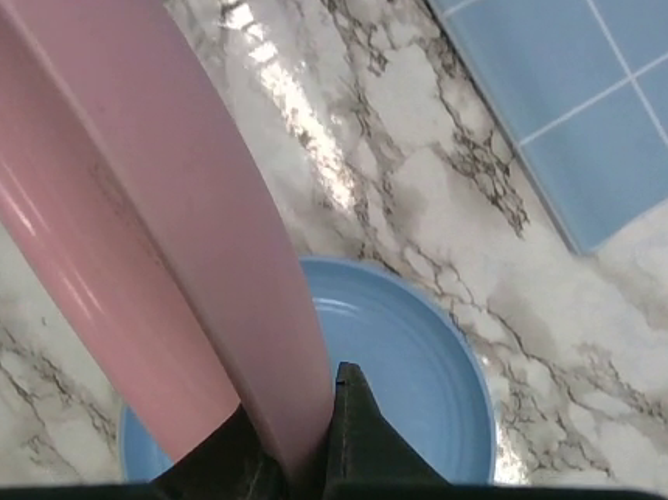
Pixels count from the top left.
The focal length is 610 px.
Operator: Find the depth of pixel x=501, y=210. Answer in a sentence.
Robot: From the lens, pixel x=501, y=210 is about 35.3 cm away.
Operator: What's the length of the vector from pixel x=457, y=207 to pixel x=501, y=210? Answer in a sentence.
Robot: Pixel x=501, y=210 lies at a distance from pixel x=457, y=207 of about 2.5 cm.
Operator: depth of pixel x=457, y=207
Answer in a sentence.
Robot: From where the picture was taken, pixel x=457, y=207 is about 35.3 cm away.
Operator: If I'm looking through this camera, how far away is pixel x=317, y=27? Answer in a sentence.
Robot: Pixel x=317, y=27 sits 35.4 cm from the camera.
